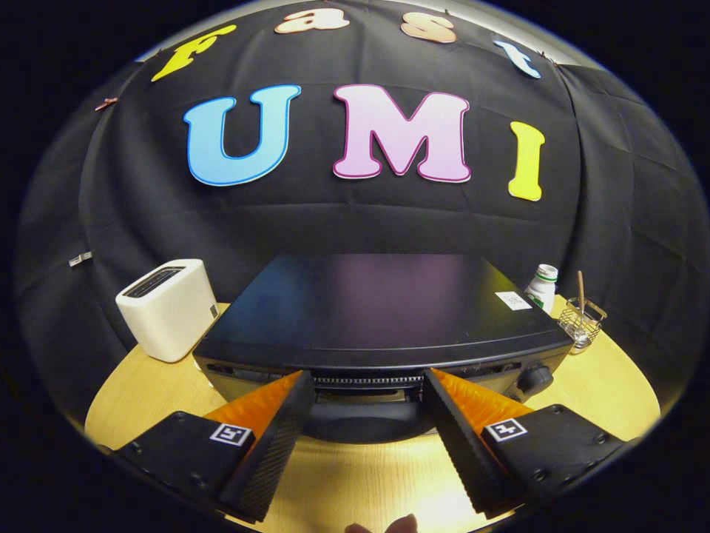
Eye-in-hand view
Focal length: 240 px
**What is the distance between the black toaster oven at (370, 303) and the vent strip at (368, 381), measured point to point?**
8.2 centimetres

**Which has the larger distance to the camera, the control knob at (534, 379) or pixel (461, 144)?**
pixel (461, 144)

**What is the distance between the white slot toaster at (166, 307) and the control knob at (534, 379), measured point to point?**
50.5 centimetres

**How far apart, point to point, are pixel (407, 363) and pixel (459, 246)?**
57.9 centimetres

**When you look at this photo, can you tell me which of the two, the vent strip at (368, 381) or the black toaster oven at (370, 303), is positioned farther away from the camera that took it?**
the black toaster oven

